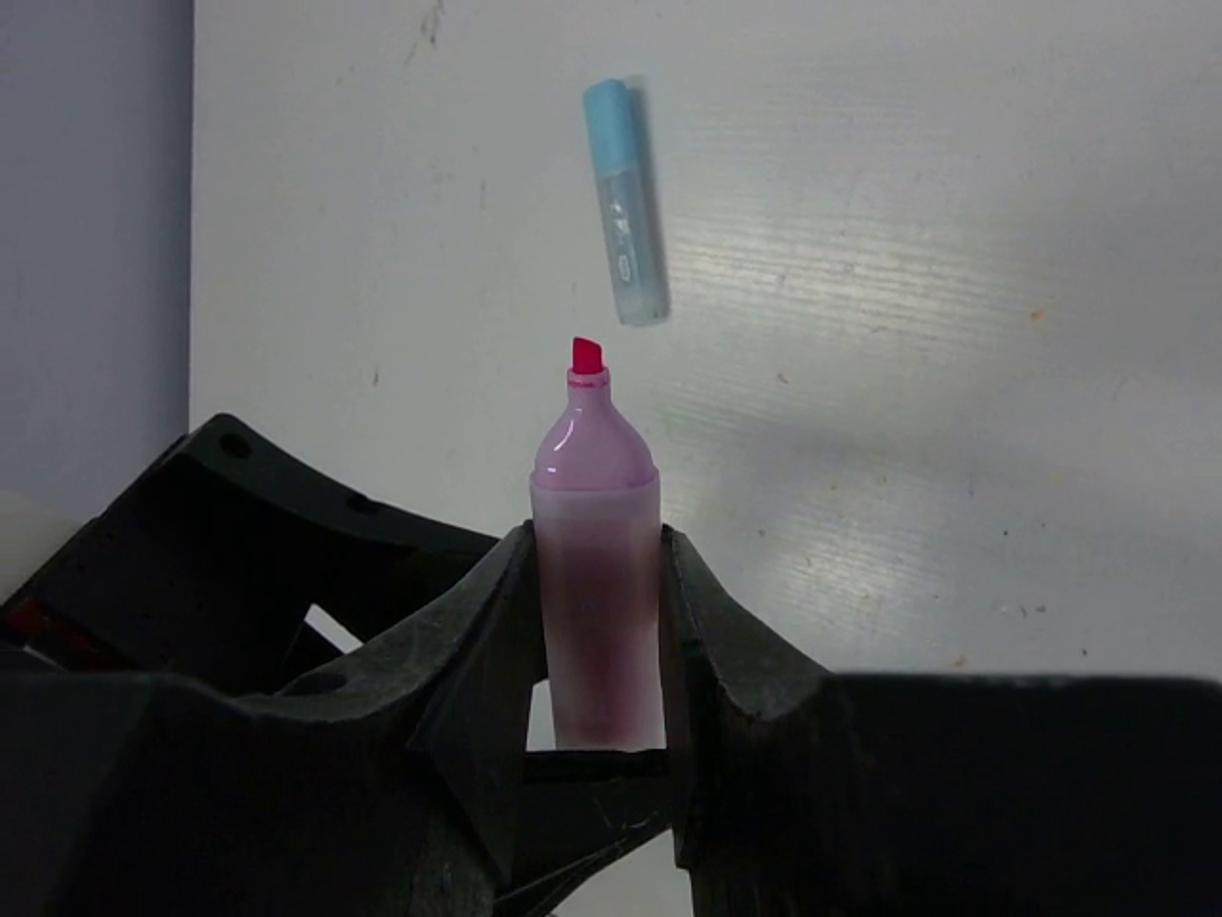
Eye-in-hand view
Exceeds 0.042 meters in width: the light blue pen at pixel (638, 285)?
no

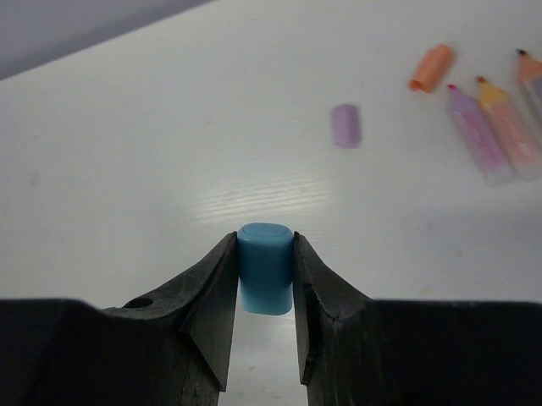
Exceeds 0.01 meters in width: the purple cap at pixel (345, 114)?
yes

